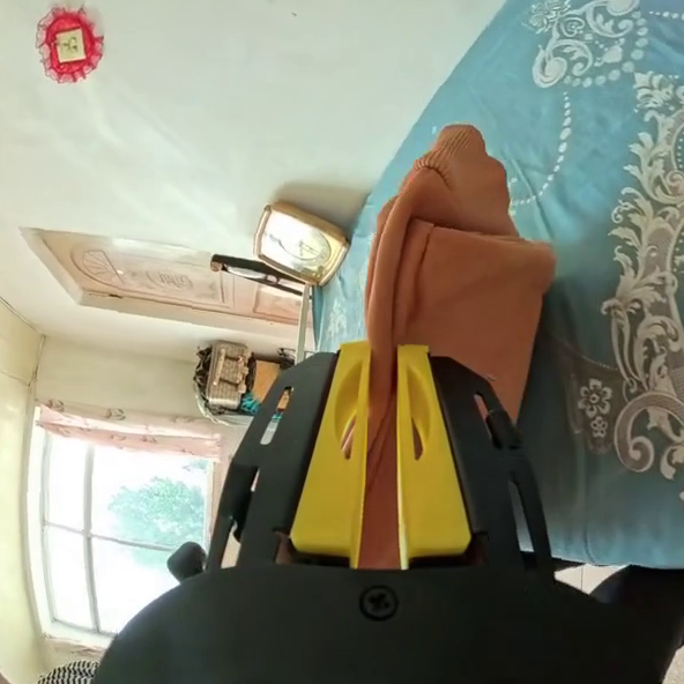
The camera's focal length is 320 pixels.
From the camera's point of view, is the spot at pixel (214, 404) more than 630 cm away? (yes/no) No
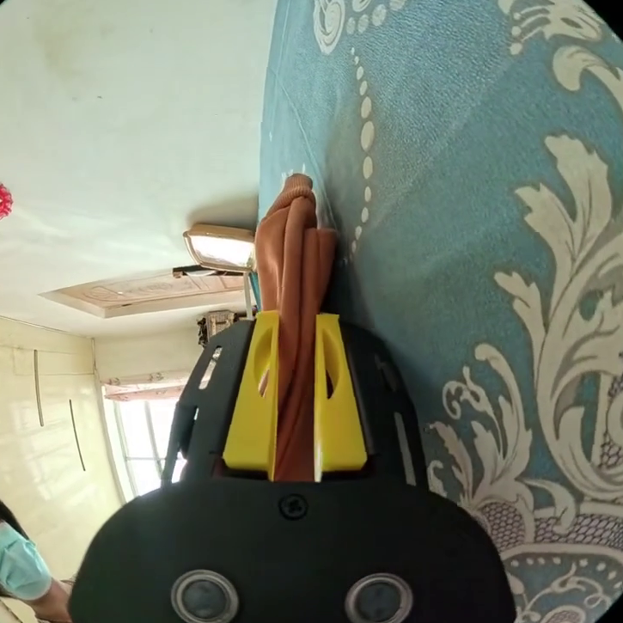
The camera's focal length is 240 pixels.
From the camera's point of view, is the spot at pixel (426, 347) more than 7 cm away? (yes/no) Yes
